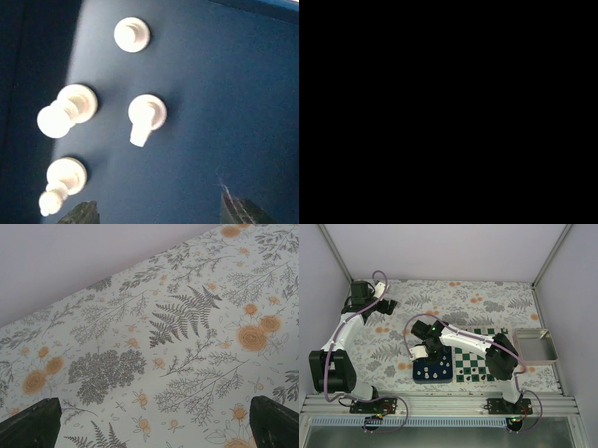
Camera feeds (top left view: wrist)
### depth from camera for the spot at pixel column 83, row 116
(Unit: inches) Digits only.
6.1

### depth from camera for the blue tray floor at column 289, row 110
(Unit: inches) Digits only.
6.0

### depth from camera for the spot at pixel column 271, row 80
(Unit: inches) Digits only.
5.9

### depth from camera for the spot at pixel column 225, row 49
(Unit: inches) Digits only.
5.9

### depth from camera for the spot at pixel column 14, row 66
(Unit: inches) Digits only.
6.2

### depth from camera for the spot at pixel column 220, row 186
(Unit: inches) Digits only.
6.5

